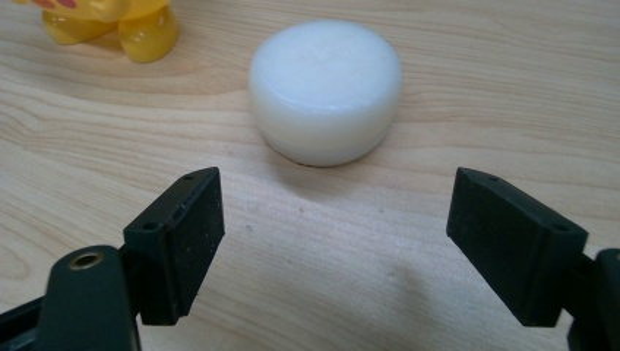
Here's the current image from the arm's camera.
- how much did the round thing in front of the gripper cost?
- Can't tell from the photo.
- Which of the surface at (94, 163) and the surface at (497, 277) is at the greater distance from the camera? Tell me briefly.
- The surface at (94, 163), I'd say.
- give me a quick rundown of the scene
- A rounded white disc-like object sits on a light wood-grain surface, ahead of two open gripper jaws. Part of a shiny yellow object with stubby feet shows at the top left.
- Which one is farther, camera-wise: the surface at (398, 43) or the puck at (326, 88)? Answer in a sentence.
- The surface at (398, 43) is further.
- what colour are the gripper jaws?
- Black.
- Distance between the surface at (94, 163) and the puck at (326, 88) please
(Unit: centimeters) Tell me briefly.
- Around 11.8cm, point to point.
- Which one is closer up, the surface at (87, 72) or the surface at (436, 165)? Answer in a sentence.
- The surface at (436, 165) is closer.
